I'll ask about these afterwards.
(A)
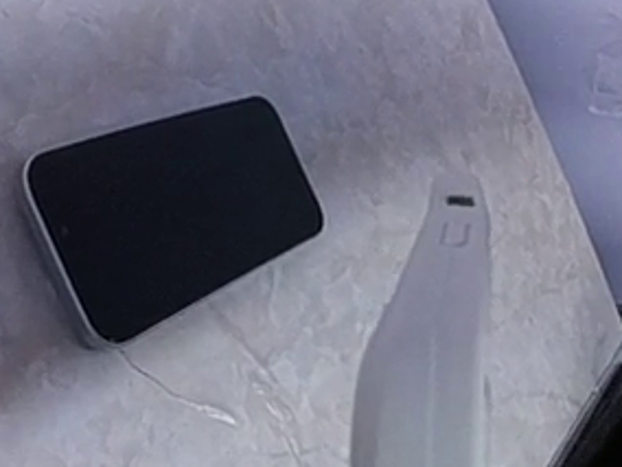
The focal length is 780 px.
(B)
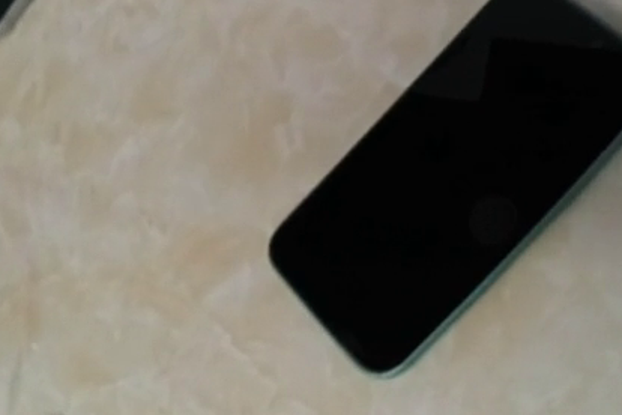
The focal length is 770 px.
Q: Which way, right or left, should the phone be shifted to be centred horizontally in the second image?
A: left
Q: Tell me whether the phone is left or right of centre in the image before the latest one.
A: left
